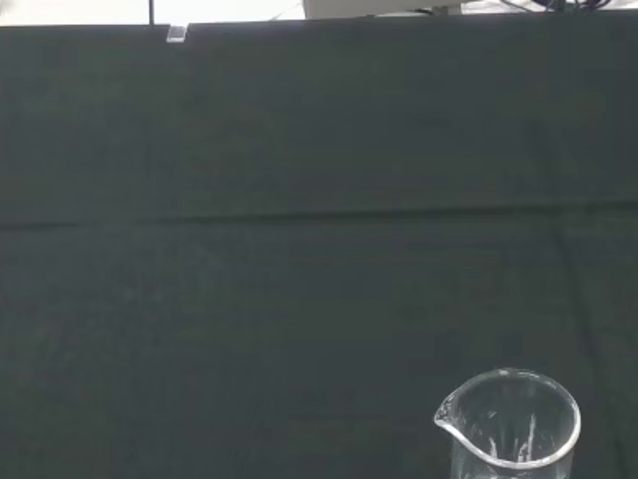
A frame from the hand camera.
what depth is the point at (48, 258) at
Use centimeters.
78.5 centimeters
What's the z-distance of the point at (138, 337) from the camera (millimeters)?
713 millimeters
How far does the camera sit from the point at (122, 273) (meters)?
0.767 meters
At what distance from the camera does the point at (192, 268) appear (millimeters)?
767 millimeters
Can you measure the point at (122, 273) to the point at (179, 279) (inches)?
1.7 inches
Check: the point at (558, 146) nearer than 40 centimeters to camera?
No
